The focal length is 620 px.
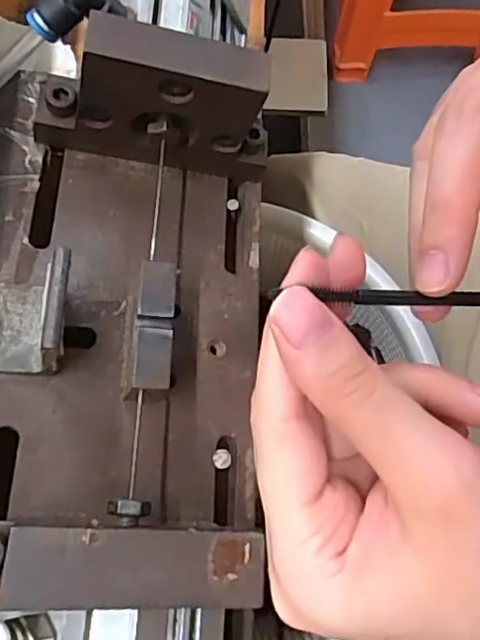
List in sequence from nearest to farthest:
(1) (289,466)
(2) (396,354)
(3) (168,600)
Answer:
(1) (289,466) → (3) (168,600) → (2) (396,354)

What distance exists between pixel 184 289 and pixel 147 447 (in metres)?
0.07

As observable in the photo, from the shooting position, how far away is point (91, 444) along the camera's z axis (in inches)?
9.82

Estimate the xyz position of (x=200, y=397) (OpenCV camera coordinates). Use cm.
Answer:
(-1.6, 3.1, 26.7)

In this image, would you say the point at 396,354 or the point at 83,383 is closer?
the point at 83,383

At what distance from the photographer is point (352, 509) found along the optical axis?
0.518 feet

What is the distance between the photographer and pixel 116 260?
0.27m

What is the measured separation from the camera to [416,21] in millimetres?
1031

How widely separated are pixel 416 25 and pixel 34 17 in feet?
3.27

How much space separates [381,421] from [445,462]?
1.7 cm

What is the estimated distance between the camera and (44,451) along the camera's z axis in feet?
0.80

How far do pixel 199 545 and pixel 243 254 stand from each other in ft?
0.47

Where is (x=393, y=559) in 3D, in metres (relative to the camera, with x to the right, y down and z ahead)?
(0.036, 0.055, 0.150)

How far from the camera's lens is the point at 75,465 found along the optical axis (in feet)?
0.81

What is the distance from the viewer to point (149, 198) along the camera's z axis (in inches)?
11.06

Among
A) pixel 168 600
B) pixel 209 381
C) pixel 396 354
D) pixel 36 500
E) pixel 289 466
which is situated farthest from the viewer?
pixel 396 354

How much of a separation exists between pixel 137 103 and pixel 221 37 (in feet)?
0.20

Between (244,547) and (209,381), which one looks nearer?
(244,547)

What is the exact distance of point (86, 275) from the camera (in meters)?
0.26

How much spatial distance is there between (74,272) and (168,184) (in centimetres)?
6.2

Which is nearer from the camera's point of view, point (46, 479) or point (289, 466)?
point (289, 466)

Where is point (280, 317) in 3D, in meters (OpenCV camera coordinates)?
(0.010, -0.001, 0.151)

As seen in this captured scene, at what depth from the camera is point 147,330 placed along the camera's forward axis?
0.23 m
